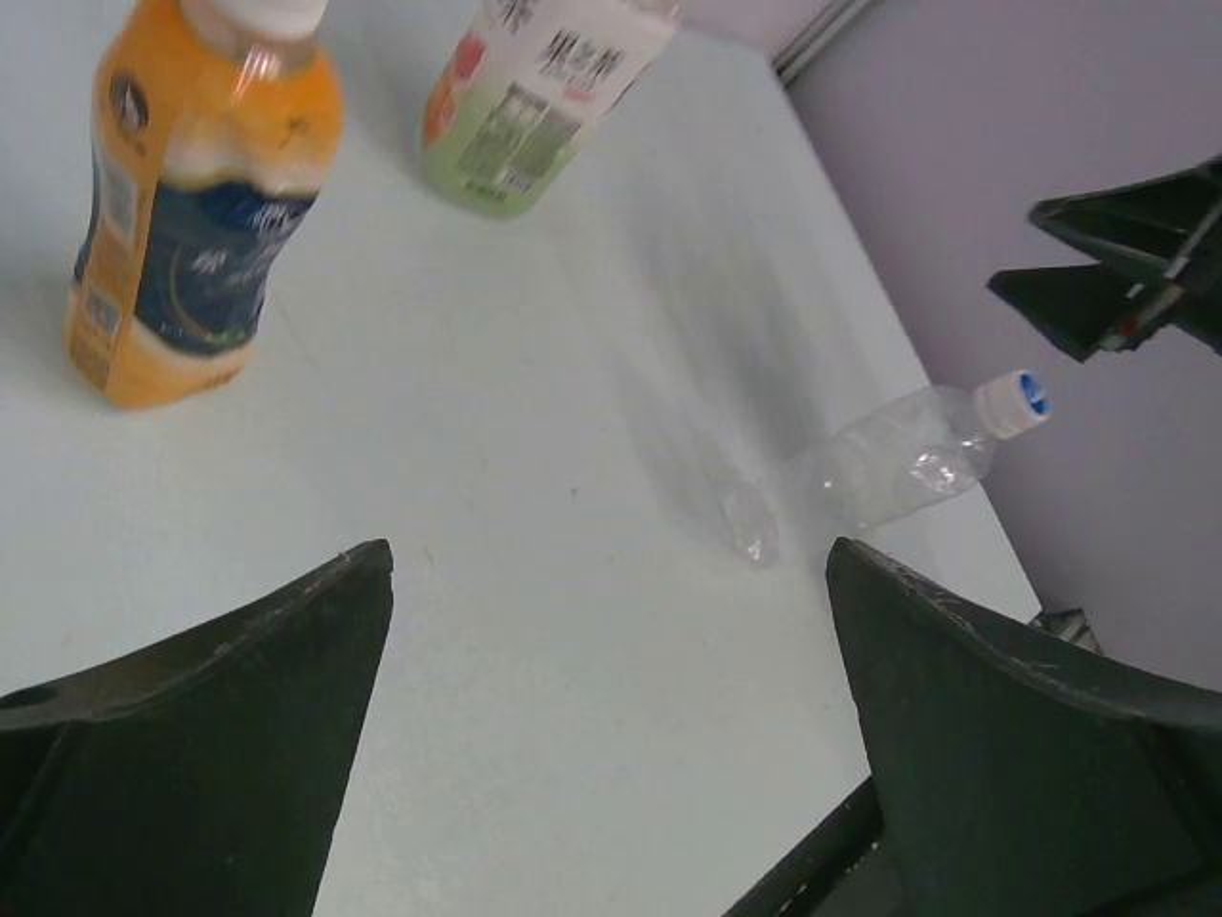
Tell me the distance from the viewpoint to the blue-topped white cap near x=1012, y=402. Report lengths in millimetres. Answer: approx. 380 millimetres
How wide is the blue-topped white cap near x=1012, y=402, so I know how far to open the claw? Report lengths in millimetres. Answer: approx. 35 millimetres
